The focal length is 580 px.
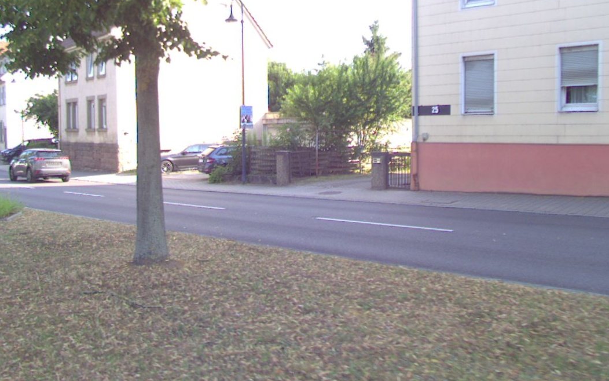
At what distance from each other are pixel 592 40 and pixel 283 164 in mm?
10531

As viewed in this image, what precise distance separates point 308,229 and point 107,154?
2259 centimetres

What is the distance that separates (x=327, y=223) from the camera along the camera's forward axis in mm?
11462

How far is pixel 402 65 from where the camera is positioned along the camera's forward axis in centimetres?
2552

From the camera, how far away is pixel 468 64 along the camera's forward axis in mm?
15991

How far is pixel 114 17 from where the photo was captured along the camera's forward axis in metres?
4.65

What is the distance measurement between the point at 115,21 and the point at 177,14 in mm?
574

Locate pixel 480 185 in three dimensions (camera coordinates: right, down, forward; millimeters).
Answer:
(4791, -145, 15887)

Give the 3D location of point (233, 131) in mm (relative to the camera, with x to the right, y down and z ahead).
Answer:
(-2775, -2226, 22288)

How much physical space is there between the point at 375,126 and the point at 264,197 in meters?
9.19

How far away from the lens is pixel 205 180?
82.1ft

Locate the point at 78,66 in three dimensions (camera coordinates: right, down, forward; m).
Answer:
(-3.15, -1.68, 7.90)

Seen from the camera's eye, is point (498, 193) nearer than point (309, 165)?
Yes

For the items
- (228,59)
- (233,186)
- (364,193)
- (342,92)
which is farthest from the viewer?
(342,92)

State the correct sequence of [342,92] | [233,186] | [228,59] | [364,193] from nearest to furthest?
[228,59] < [364,193] < [233,186] < [342,92]

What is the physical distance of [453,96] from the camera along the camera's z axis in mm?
16170

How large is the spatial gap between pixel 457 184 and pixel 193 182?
12187mm

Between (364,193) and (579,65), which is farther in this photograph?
(364,193)

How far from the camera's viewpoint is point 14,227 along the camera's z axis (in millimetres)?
10195

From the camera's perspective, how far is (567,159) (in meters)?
14.5

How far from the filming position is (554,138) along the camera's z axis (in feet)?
48.0

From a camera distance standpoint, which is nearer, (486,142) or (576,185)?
(576,185)

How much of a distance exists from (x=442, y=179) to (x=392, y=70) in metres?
8.90
